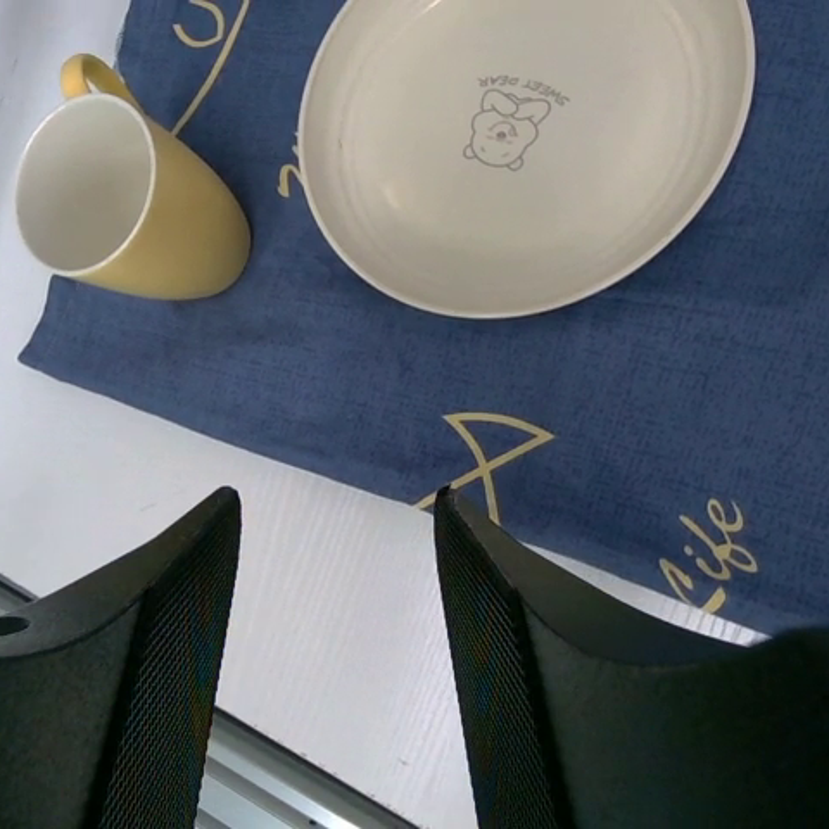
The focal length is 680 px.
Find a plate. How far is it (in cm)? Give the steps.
Position in the image: (527, 145)
Edge pixels: (301, 158), (729, 158)
Apparent span = 729 − 301 = 428 px
Actual span ≈ 19.0 cm
Distance from the camera = focal length × actual span / apparent span = 680 × 19.0 / 428 = 30.2 cm
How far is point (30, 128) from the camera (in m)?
0.446
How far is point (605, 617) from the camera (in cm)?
7.9
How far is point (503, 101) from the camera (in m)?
0.320
